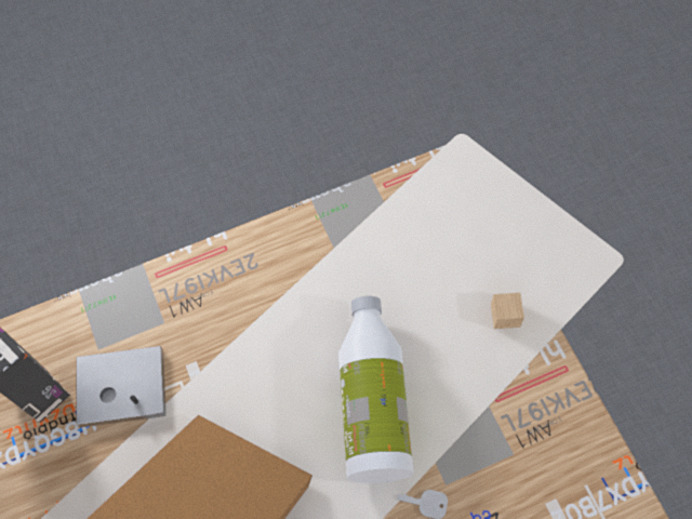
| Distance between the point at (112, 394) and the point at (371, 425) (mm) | 270 millimeters |
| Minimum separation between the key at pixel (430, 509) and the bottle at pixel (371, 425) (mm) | 13 millimeters |
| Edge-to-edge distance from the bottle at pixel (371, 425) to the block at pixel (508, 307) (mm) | 101 millimeters |
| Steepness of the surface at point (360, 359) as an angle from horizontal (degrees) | 19 degrees |
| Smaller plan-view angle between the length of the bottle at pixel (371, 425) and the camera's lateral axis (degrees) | 86 degrees |
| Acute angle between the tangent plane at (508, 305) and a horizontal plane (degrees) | 0 degrees |
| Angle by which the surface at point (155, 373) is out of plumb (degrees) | 89 degrees |
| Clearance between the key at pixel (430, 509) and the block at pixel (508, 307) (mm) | 176 millimeters |
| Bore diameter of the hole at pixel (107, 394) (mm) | 17 millimeters |
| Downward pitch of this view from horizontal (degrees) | 65 degrees |
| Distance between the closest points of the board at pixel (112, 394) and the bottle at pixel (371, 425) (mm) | 177 millimeters |
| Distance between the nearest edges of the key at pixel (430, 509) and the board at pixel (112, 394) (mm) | 241 millimeters |
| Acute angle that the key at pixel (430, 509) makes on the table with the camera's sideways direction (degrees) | 13 degrees |
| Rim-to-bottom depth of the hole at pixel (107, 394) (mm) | 9 millimeters |
